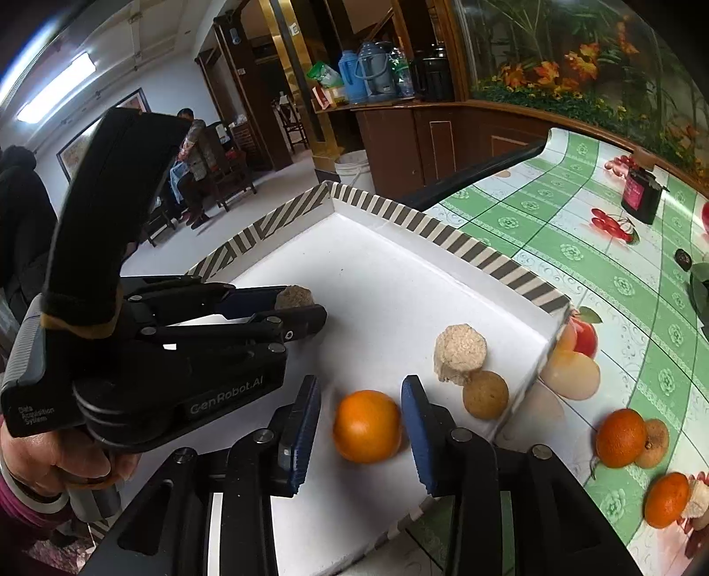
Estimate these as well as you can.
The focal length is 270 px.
Query: Quick one: depth of the spot at pixel (303, 293) (millimeters)? Leave out the unit.
Result: 173
Query: Could you check which is nearer to the camera, the spot at pixel (422, 142) or the spot at pixel (336, 430)?
Result: spot at pixel (336, 430)
Query: What's the z-distance of the spot at pixel (190, 226) from the camera (millimeters)? Leave out the unit.
Result: 2692
Query: Give the depth of the spot at pixel (562, 200) relative to the camera. Answer in millimeters. Leave out the unit.
Result: 231
Query: Estimate the camera's range to the spot at pixel (208, 383). Answer in millimeters. Leave out the unit.
Result: 78
Query: Along the viewing direction, how far away is the spot at pixel (369, 86) (millimeters)? Leave out the unit.
Result: 1031
Query: What is the Euclidean distance between the spot at pixel (336, 430) and the spot at pixel (303, 293) (millimeters)? Leave out the unit.
Result: 91
